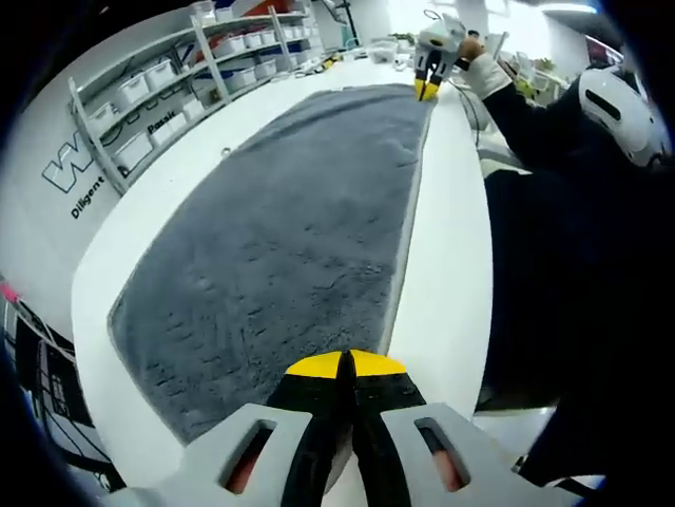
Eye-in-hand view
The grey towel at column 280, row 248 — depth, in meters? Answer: 0.177 m
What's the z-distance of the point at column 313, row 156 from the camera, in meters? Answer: 0.260 m
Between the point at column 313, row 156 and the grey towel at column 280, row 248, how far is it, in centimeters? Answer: 14.3 cm
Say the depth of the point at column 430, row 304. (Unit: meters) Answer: 0.128 m
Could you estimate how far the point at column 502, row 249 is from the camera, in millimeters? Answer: 222 mm
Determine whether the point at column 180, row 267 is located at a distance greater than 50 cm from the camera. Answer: no
